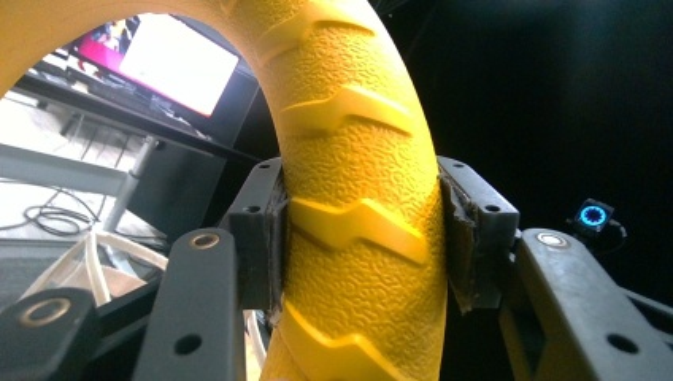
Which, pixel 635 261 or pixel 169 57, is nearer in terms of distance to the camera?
pixel 635 261

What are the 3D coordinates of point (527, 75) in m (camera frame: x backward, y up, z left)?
(-1.122, 0.377, -0.635)

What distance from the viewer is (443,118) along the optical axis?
1.250 meters

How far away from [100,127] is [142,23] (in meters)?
0.678

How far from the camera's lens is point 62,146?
1.641m

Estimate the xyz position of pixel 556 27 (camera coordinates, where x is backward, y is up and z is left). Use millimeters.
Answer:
(-1094, 521, -712)

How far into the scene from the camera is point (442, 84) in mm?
1269

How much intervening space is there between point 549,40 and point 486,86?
0.743 feet

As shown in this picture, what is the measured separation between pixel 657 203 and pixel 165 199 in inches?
80.93

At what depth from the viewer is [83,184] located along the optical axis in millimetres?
1605

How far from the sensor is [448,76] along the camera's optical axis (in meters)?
1.262

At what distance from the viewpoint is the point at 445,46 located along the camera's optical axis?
1.283 meters

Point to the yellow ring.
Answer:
(361, 230)

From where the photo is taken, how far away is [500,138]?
3.741 feet

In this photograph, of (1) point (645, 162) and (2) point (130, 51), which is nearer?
(1) point (645, 162)

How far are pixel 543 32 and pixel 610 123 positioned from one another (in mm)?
363

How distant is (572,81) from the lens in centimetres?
105.4

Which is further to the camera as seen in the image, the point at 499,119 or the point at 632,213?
the point at 499,119
